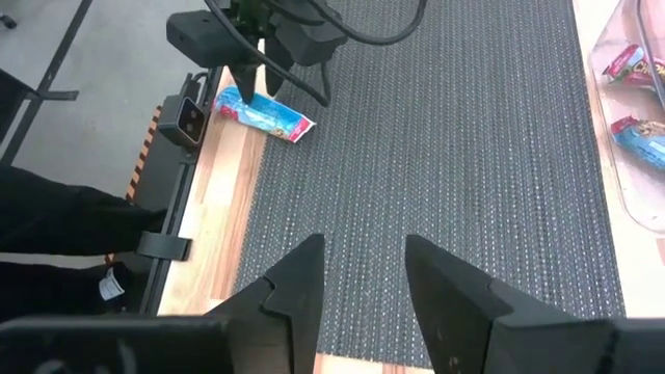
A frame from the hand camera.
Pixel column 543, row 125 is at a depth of 14.4 in.
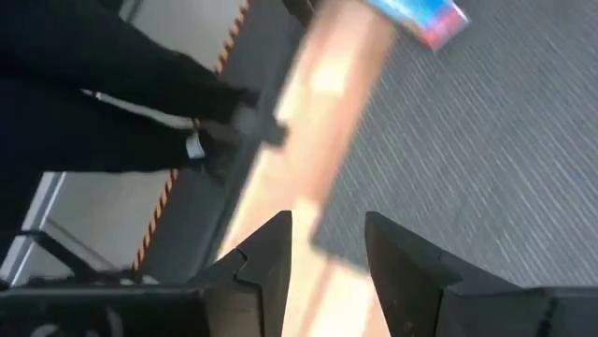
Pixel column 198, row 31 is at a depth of 58.5 in.
